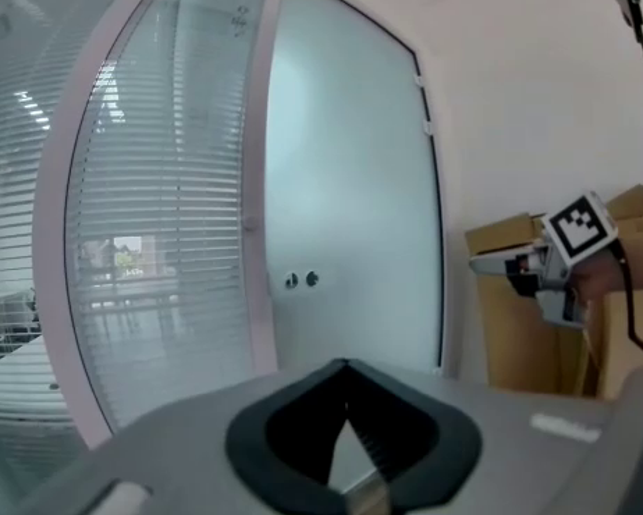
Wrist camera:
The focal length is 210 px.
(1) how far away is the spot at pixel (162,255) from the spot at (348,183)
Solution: around 53.0 centimetres
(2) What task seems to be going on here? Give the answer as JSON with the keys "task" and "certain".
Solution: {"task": "someone seems to be using a hand-held gripper near a cardboard box, but the exact task is unclear", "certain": false}
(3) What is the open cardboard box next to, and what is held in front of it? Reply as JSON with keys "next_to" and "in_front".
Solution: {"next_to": "white wall", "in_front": "grey gripper-like device with a black-and-white square marker"}
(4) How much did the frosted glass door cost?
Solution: Can't tell from a photo.
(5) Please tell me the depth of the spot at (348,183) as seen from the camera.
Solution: around 62.8 centimetres
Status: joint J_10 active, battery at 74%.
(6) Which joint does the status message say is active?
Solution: J_10
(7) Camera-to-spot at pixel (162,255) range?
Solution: around 36.4 centimetres
